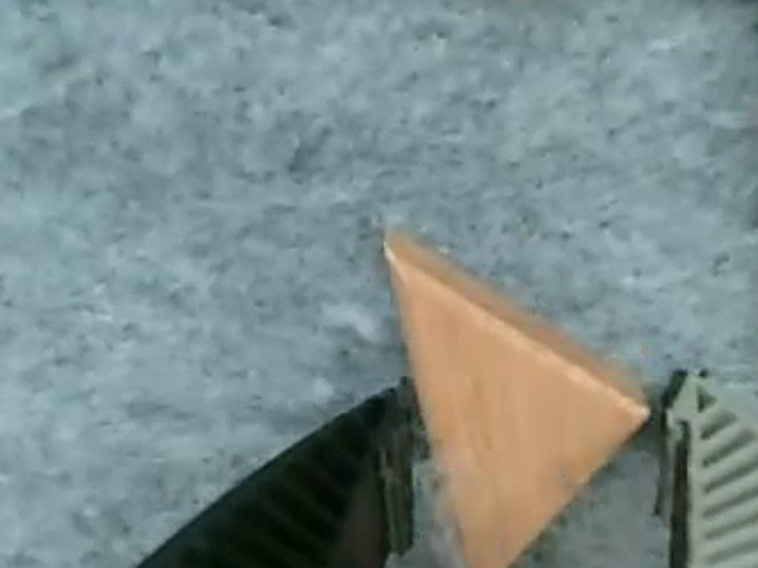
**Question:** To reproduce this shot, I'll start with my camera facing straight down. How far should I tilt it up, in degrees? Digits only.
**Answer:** 28

